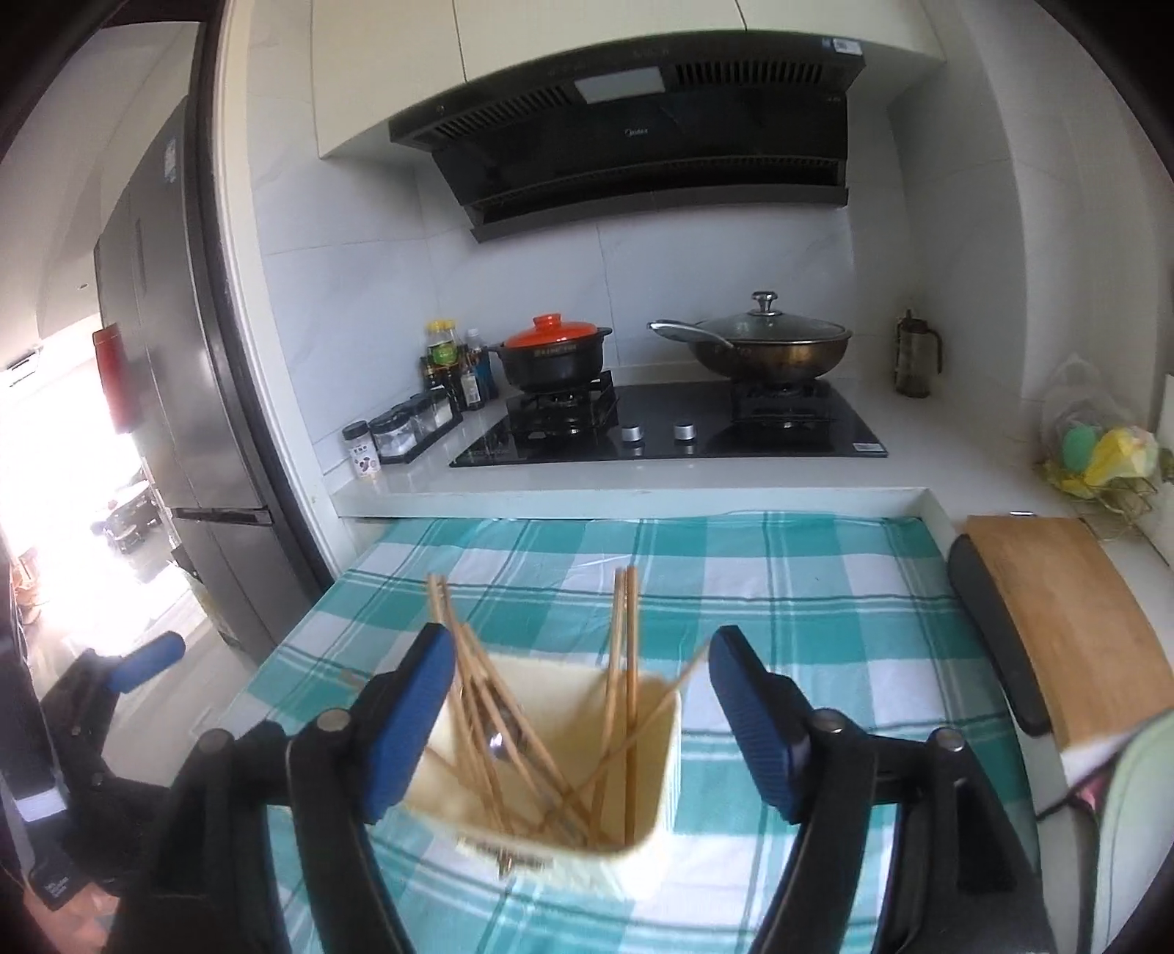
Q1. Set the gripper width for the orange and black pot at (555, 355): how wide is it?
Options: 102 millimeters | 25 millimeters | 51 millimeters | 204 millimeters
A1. 204 millimeters

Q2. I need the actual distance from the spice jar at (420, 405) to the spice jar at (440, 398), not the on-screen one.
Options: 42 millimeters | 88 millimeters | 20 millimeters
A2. 88 millimeters

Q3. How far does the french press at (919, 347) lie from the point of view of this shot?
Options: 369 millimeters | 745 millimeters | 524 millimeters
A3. 745 millimeters

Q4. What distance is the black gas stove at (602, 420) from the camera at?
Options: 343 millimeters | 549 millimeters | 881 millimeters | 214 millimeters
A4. 881 millimeters

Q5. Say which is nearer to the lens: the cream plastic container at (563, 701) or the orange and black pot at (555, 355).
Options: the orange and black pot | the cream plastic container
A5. the cream plastic container

